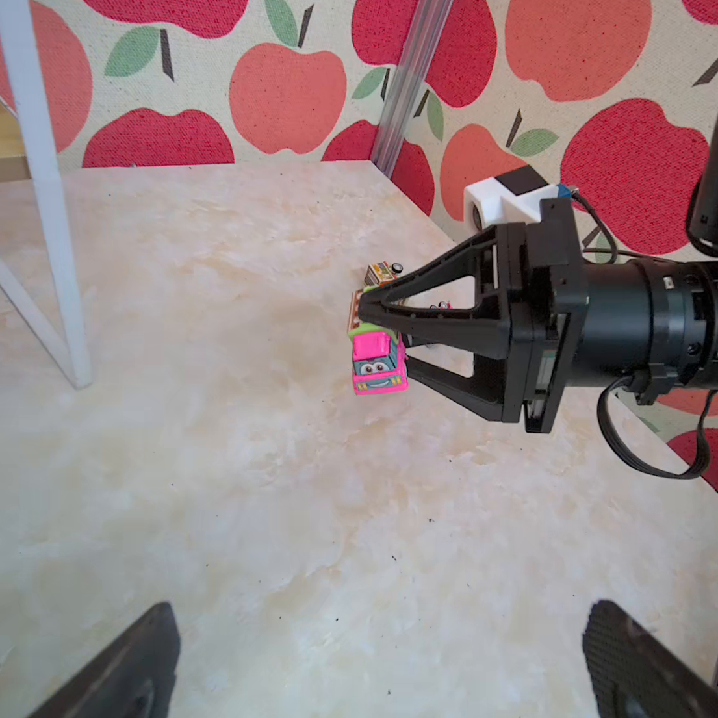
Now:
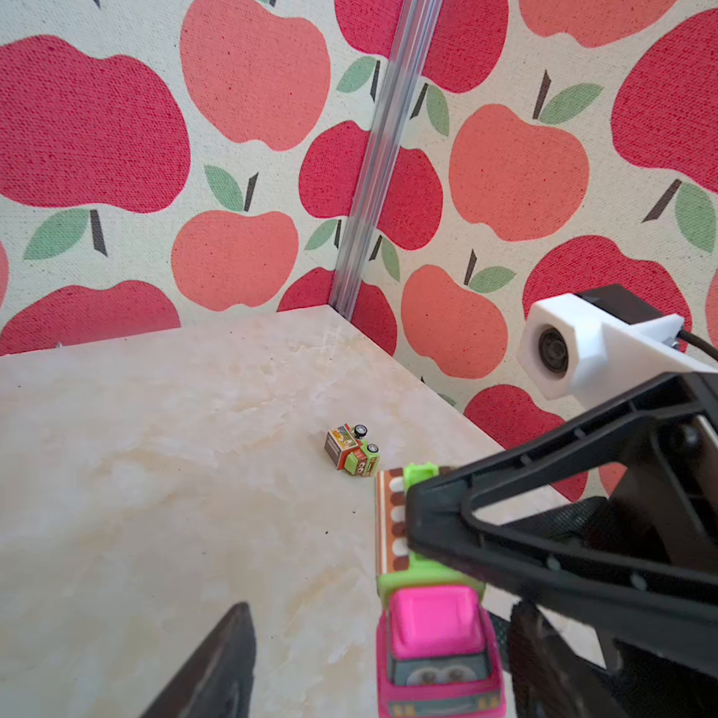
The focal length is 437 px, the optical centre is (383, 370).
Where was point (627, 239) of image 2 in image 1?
[674, 104]
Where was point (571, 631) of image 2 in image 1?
[555, 441]
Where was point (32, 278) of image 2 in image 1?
[111, 95]
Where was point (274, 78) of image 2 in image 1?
out of view
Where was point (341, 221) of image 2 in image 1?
[389, 70]
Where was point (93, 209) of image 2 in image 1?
[163, 29]
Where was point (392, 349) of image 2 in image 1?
[428, 210]
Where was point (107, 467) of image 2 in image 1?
[189, 267]
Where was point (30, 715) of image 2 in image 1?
[160, 413]
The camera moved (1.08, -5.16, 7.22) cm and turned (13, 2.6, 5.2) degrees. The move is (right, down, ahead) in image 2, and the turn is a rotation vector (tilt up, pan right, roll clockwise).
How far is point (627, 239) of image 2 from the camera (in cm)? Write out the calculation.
Match in image 1: (674, 104)
Lens distortion: small, but non-square pixels can throw off triangulation
Depth by eye ≈ 47.9 cm
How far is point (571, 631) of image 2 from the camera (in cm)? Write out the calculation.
Match in image 1: (555, 441)
Lens distortion: small, but non-square pixels can throw off triangulation
Depth by eye ≈ 37.2 cm
